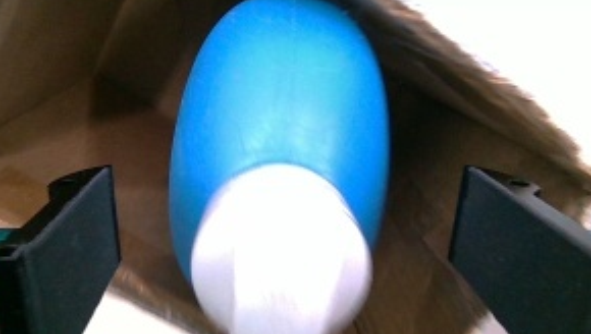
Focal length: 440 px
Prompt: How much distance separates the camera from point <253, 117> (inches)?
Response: Roughly 3.7 inches.

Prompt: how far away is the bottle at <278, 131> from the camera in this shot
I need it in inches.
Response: Estimated at 3.6 inches.

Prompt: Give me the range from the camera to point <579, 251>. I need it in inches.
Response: Roughly 2.8 inches from the viewpoint.

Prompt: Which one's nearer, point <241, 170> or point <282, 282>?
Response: That would be point <282, 282>.

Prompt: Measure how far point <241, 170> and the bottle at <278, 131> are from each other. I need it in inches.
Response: They're about 0.4 inches apart.

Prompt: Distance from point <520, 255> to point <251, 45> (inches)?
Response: About 2.8 inches, straight-line.

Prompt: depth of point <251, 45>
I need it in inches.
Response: Looks like 4.0 inches.

